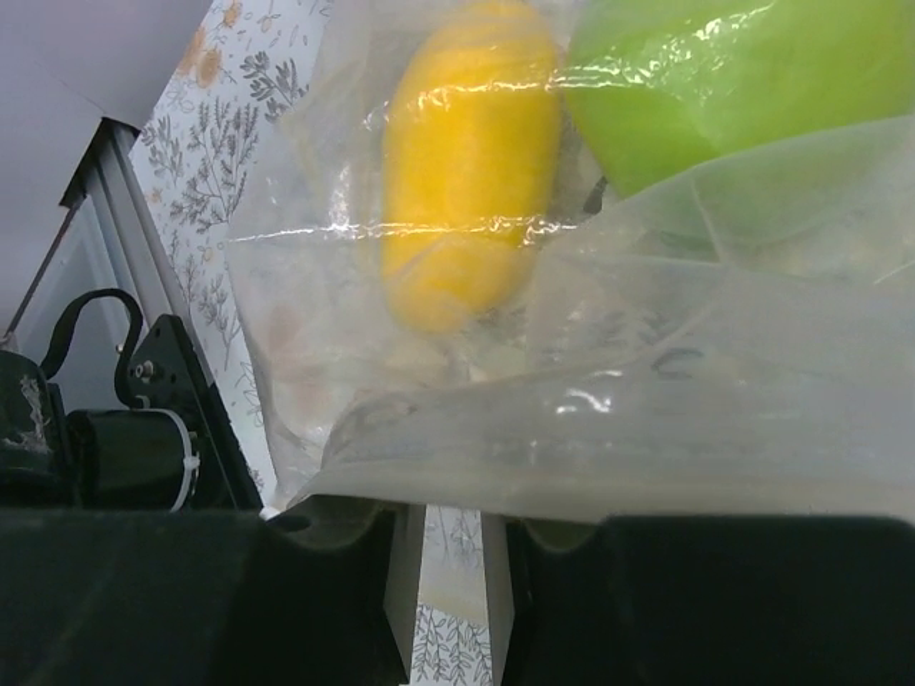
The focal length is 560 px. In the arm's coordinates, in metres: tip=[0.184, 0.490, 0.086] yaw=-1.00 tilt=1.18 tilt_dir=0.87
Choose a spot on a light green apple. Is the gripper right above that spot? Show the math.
Light green apple: pixel (678, 85)
Spot straight below the gripper: (544, 431)
Offset right in the image ~ 0.053 m
Offset up in the image ~ 0.107 m
Image right, in the arm's axes = (cos(yaw), sin(yaw)) = (cos(-1.00), sin(-1.00)) = (0.540, -0.841)
Image up, in the arm's axes = (-sin(yaw), cos(yaw)) = (0.841, 0.540)
Move = offset right * image right + offset up * image up = 0.053 * (0.540, -0.841) + 0.107 * (0.841, 0.540) = (0.119, 0.013) m
New position = tip + move = (0.184, 0.490) + (0.119, 0.013) = (0.303, 0.503) m
Distance to move = sqrt(0.119**2 + 0.013**2) = 0.120 m
Lined up (within 0.02 m)? 0.120 >= 0.02, so no
